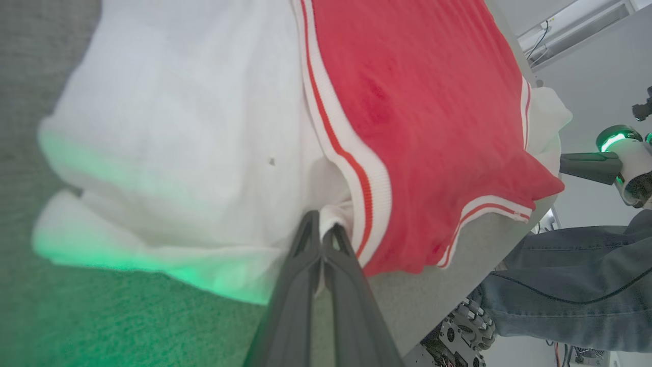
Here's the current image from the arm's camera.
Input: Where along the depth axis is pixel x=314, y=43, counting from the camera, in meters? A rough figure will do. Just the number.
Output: 0.13
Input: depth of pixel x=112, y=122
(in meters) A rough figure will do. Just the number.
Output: 0.08
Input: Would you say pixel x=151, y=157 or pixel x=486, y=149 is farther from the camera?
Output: pixel x=486, y=149
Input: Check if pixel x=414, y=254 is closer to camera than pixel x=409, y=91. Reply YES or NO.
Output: YES.
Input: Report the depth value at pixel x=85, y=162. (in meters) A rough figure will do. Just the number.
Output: 0.07
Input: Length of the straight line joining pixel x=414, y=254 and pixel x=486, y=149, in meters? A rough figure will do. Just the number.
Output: 0.13
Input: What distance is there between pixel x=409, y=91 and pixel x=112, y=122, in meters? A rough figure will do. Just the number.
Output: 0.16
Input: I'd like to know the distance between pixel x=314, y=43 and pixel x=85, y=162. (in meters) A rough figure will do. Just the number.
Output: 0.11
